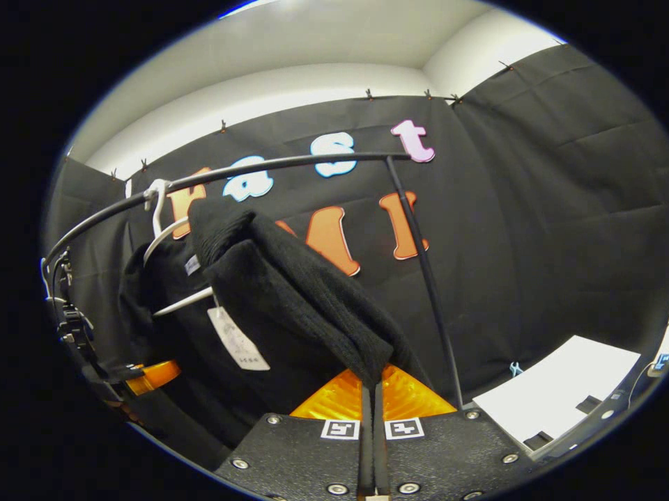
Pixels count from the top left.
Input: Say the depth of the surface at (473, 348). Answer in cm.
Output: Around 92.1 centimetres
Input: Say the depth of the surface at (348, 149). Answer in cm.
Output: Around 93.9 centimetres
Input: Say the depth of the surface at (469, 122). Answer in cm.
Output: Around 98.0 centimetres
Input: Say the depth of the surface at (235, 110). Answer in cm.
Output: Around 96.2 centimetres
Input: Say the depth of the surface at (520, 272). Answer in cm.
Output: Around 92.2 centimetres
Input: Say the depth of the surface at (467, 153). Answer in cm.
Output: Around 97.0 centimetres
